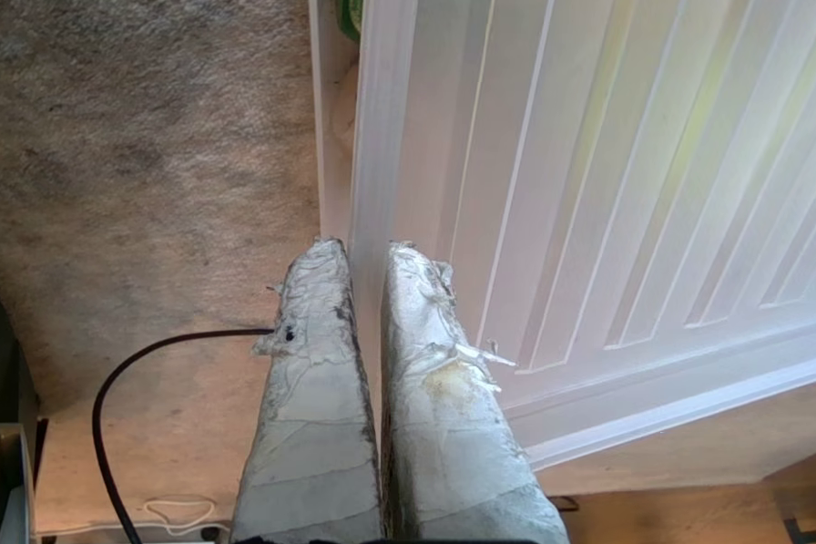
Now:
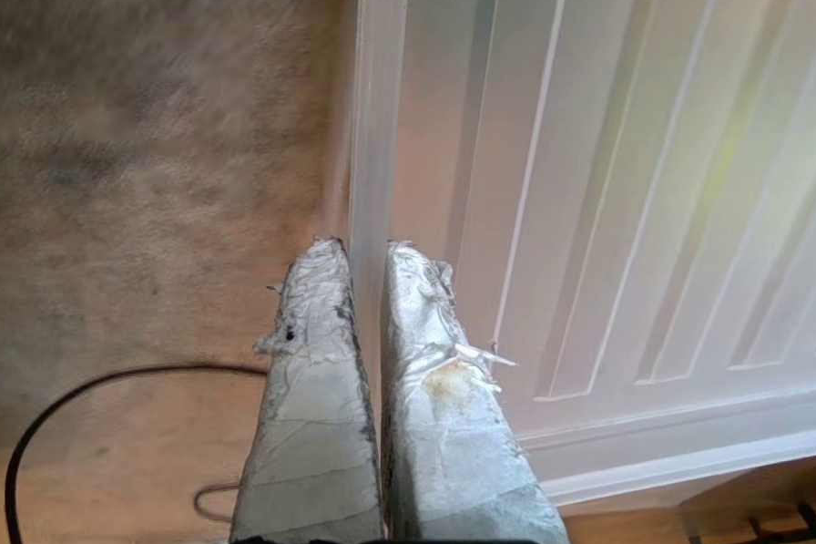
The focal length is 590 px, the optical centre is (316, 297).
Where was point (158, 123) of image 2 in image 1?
[193, 120]
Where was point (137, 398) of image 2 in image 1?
[200, 361]
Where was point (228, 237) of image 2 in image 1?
[261, 213]
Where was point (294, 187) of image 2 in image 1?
[312, 167]
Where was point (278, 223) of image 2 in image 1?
[303, 199]
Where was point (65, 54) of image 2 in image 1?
[116, 71]
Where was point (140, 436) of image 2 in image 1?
[207, 397]
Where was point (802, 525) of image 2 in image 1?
out of view
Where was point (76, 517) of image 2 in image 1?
[158, 475]
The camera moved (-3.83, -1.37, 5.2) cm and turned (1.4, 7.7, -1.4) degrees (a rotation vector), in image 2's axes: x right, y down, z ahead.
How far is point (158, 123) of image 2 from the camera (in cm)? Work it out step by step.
Match in image 1: (193, 120)
Lens distortion: small
With the camera's turn undone = (193, 120) rotated by (-1.4, -7.7, 1.4) degrees = (113, 125)
Shift in x = 113 − 158 = -45 px
Pixels from centre = 113 − 316 = -203 px
Depth = (focal length × move right − pixels from centre × move ahead) ÷ shift = (590 × (-3.83) − (-203) × 5.2) ÷ (-45) = (-2259.7 − (-1055.6)) ÷ (-45) = -1204.1 ÷ (-45) = 26.8 cm
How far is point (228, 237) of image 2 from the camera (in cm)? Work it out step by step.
Match in image 1: (261, 213)
Lens distortion: small
With the camera's turn undone = (261, 213) rotated by (-1.4, -7.7, 1.4) degrees = (182, 224)
Shift in x = 182 − 228 = -46 px
Pixels from centre = 182 − 316 = -134 px
Depth = (focal length × move right − pixels from centre × move ahead) ÷ shift = (590 × (-3.83) − (-134) × 5.2) ÷ (-46) = (-2259.7 − (-696.8)) ÷ (-46) = -1562.9 ÷ (-46) = 34.0 cm
